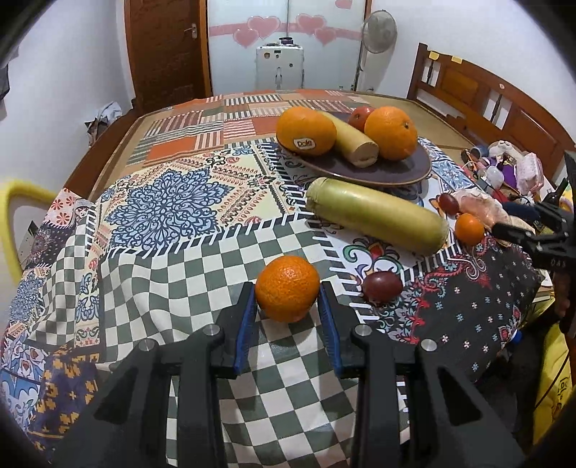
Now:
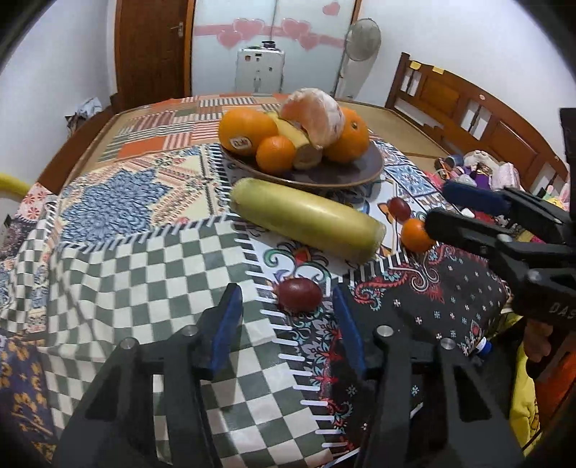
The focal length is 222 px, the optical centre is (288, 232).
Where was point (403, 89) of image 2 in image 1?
[424, 80]
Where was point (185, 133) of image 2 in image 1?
[216, 132]
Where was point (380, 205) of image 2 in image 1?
[431, 201]
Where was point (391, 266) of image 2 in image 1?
[449, 258]
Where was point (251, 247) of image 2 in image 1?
[330, 244]
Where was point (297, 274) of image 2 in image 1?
[376, 268]
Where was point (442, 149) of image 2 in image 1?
[467, 140]
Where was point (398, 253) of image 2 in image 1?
[452, 246]
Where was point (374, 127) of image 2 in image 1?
hidden
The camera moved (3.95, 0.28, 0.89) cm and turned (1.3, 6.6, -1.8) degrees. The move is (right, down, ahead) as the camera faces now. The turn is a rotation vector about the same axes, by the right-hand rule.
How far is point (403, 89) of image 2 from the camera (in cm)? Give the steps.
Same point in image 1: (424, 80)
Lens distortion: too large to triangulate
Estimated depth ~ 123.6 cm
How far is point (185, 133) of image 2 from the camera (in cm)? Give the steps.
Same point in image 1: (216, 132)
Lens distortion: too large to triangulate
Estimated depth ~ 67.1 cm
